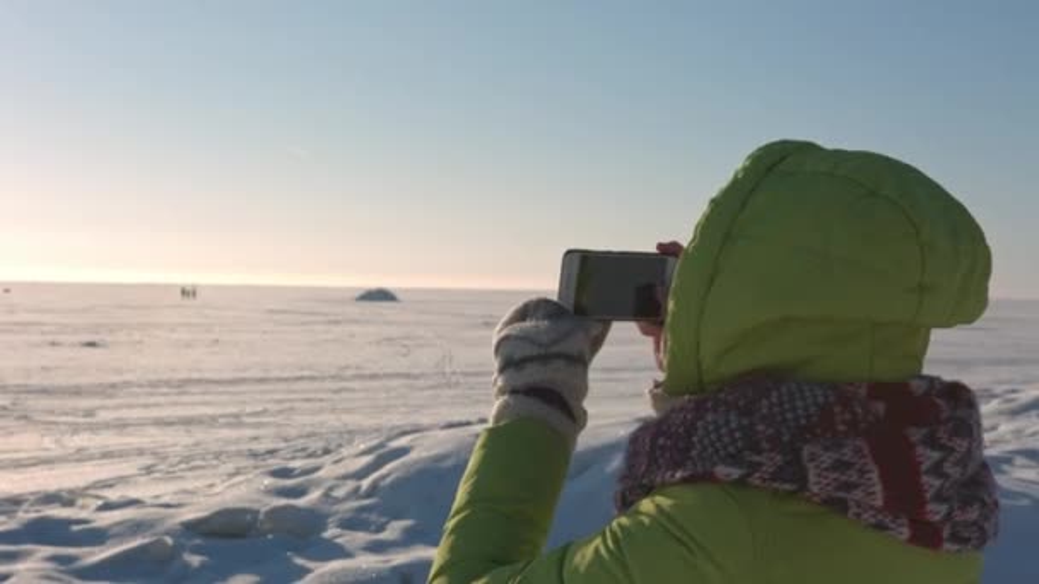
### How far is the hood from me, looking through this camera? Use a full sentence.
In this image, the depth of the hood is roughly 1.27 metres.

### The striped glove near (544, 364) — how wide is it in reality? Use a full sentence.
Side to side, the width of the striped glove near (544, 364) is about 0.12 metres.

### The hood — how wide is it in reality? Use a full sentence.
To fit around the hood, the fingers should spread 0.29 metres.

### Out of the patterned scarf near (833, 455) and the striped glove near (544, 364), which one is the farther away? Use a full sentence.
Of the pair the patterned scarf near (833, 455) and the striped glove near (544, 364), the one farther out is the striped glove.

